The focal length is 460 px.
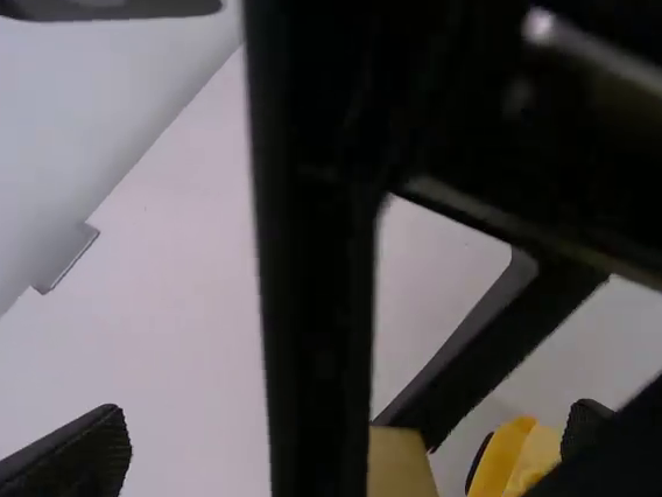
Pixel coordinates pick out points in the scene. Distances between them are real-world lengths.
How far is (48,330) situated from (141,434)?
5.35 inches

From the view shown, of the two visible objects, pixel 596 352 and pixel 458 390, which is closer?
pixel 458 390

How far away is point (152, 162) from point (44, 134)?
83 millimetres

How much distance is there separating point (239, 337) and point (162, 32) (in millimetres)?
311

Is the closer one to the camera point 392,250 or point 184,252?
point 392,250

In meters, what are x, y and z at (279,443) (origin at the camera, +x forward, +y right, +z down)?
(0.044, -0.005, 0.019)

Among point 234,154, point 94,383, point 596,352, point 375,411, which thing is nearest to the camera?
point 596,352

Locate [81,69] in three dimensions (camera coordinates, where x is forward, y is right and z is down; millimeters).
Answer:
(383, -206, -147)

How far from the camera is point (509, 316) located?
3.28 inches

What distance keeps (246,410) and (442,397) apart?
0.581 feet

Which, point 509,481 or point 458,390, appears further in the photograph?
point 509,481

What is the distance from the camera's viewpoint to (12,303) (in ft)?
1.282

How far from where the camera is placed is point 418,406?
0.087 meters

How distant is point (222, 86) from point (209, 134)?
66 millimetres

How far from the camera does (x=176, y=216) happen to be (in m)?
0.354

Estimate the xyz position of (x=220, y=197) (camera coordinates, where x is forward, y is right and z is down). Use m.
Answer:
(0.346, -0.083, -0.038)

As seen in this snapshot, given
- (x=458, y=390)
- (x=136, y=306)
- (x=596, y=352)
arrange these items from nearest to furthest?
(x=458, y=390) → (x=596, y=352) → (x=136, y=306)

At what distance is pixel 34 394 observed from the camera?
0.305m

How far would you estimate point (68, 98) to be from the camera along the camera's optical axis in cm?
38.1

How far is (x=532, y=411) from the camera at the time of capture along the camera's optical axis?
19.0 cm

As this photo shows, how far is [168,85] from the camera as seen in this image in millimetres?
442

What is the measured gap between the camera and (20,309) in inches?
14.37

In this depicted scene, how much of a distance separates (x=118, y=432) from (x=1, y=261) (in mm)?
365
